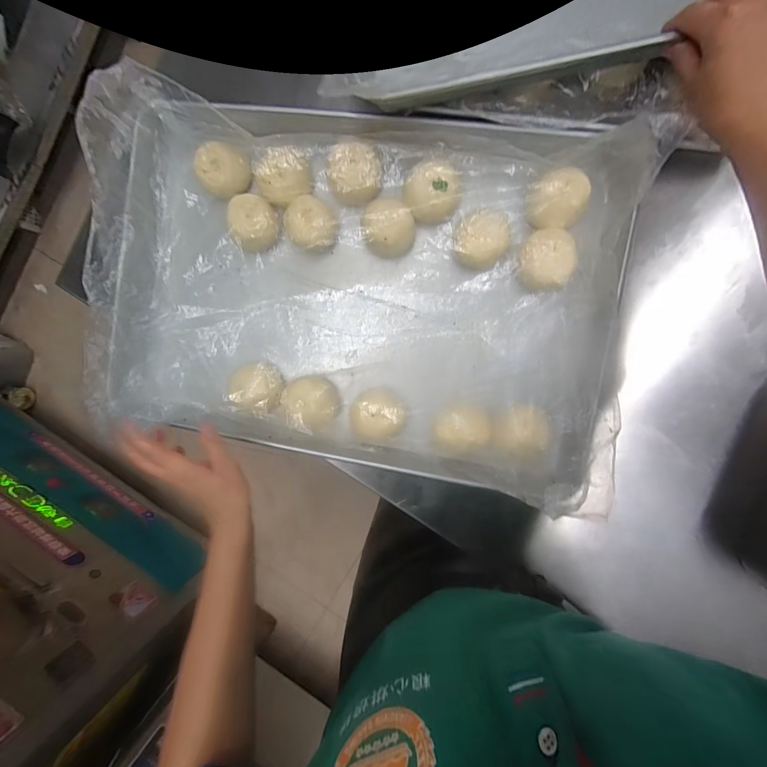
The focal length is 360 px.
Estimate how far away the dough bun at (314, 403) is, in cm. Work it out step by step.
Edges: (279, 403), (340, 403)
Actual span ≈ 7.7 cm
Span in pixels = 340 − 279 = 61 px
Distance from the camera = focal length × actual span ÷ span in pixels = 360 × 7.7 ÷ 61 = 45.4 cm
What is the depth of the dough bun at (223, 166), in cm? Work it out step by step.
Edges: (223, 142), (223, 199)
Actual span ≈ 7.3 cm
Span in pixels = 199 − 142 = 57 px
Distance from the camera = focal length × actual span ÷ span in pixels = 360 × 7.3 ÷ 57 = 46.1 cm
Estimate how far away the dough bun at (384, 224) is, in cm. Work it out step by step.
Edges: (388, 198), (388, 259)
Actual span ≈ 7.4 cm
Span in pixels = 259 − 198 = 61 px
Distance from the camera = focal length × actual span ÷ span in pixels = 360 × 7.4 ÷ 61 = 43.7 cm
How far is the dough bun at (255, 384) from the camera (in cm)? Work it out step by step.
Edges: (227, 387), (284, 387)
Actual span ≈ 7.3 cm
Span in pixels = 284 − 227 = 57 px
Distance from the camera = focal length × actual span ÷ span in pixels = 360 × 7.3 ÷ 57 = 46.1 cm
